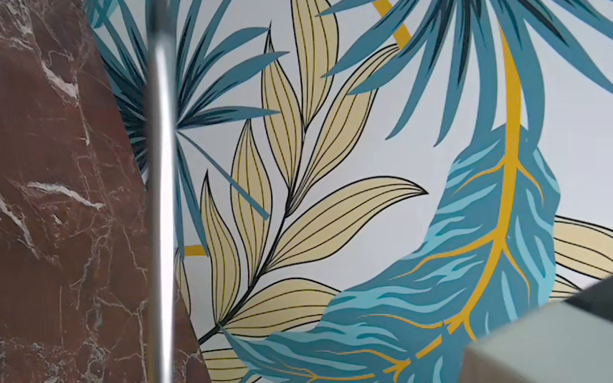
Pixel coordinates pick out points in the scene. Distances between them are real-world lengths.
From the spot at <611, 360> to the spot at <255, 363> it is 68.1 centimetres.
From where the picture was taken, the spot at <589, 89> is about 65.8 centimetres away.
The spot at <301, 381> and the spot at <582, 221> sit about 37.3 centimetres from each other.
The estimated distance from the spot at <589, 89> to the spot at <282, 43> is 34.4 centimetres.
